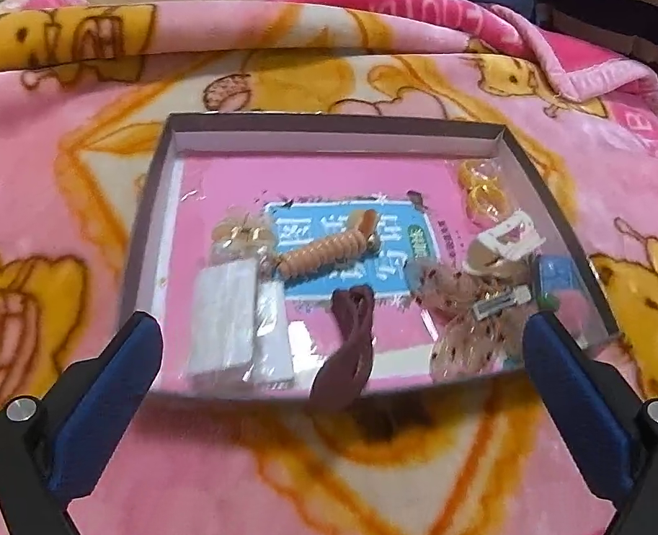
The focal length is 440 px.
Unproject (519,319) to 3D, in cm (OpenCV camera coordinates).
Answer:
(11.9, 3.5, 26.0)

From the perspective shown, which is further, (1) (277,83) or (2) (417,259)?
(1) (277,83)

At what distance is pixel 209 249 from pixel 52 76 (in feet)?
0.921

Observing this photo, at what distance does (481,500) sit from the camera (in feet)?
0.722

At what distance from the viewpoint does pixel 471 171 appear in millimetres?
378

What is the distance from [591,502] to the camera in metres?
0.216

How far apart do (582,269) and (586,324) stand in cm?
4.1

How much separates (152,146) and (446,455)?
0.328 metres

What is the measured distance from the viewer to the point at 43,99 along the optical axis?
0.352 m

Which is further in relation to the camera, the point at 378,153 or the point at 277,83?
the point at 277,83

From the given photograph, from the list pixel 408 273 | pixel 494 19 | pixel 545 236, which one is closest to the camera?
pixel 408 273

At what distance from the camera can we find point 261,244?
0.913 feet

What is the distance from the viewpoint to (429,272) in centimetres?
29.1

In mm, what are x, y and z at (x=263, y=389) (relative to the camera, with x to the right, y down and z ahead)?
(-36, 68, 238)

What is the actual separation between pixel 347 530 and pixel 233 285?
5.90 inches

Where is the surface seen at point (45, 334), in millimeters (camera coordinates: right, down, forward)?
(-181, 50, 243)

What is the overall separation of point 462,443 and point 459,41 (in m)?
0.477

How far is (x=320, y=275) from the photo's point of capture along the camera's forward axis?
0.295 meters

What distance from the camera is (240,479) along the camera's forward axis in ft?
0.708

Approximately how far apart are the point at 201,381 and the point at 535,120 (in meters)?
0.434

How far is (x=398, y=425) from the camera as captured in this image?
244 mm

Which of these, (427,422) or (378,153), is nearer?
(427,422)

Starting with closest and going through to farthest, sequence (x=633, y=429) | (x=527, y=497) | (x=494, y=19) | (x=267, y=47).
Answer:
(x=633, y=429) < (x=527, y=497) < (x=267, y=47) < (x=494, y=19)
